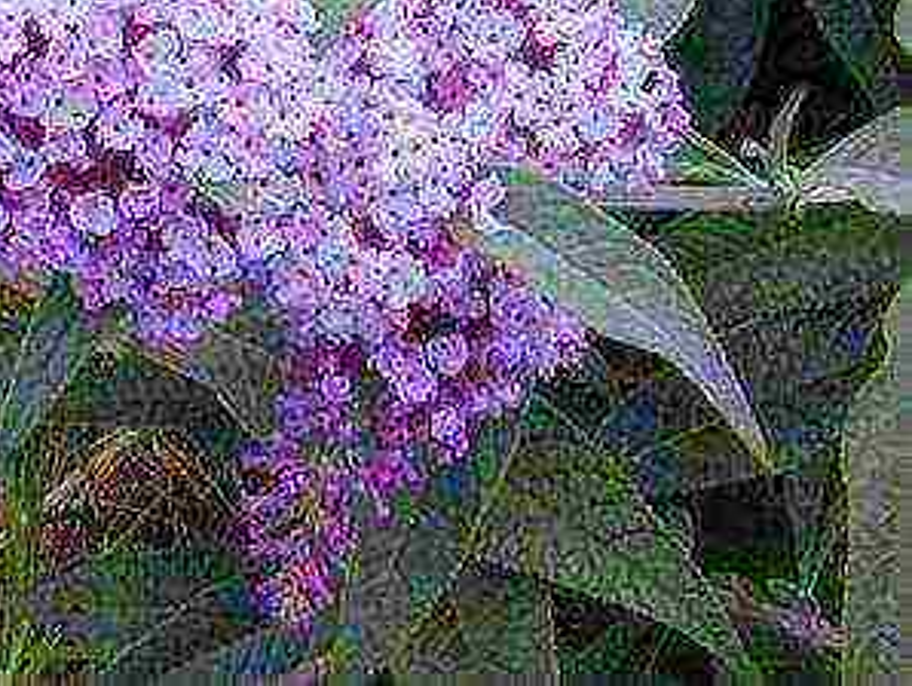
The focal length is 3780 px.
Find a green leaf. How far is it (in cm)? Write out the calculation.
Position in the image: (613, 286)
Edges: (506, 185), (766, 442)
Span in the image = √((766 − 506)² + (442 − 185)²) = 366 px
Actual span ≈ 5.6 cm
Depth = focal length × actual span / span in the image = 3780 × 5.6 / 366 = 57.8 cm
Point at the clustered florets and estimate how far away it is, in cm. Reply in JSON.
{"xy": [163, 136], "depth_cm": 56.1}
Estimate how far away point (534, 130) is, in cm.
60.3
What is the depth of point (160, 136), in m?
0.560
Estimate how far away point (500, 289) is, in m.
0.599
